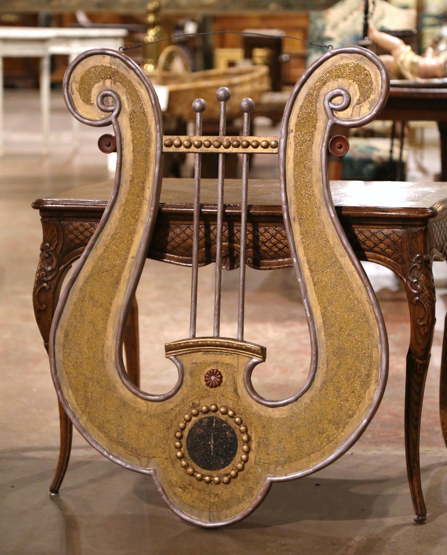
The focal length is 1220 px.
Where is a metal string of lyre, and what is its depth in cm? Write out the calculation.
Location: (220, 149)
Edge pixels: (216, 335), (223, 86)
Span in pixels = sqrt((223 - 216)**2 + (335 - 86)**2) = 249 px
Physical span ~ 55.1 cm
Distance from the camera = focal length * physical span / span in pixels = 1220 * 55.1 / 249 = 270.0 cm
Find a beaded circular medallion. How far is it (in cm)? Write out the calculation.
Location: (212, 443)
Edge pixels: (202, 405), (222, 483)
Span in pixels = sqrt((222 - 202)**2 + (483 - 405)**2) = 81 px
Physical span ~ 18.1 cm
Distance from the camera = focal length * physical span / span in pixels = 1220 * 18.1 / 81 = 272.6 cm
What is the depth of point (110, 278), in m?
2.773
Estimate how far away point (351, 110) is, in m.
2.629
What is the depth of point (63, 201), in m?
2.823
